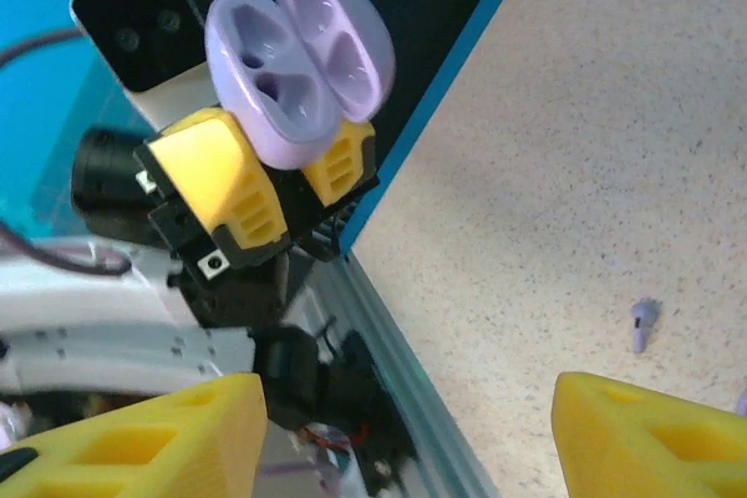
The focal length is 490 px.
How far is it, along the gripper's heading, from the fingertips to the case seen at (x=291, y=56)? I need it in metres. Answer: 0.068 m
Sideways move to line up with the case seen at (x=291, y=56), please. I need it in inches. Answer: 1.2 in to the left
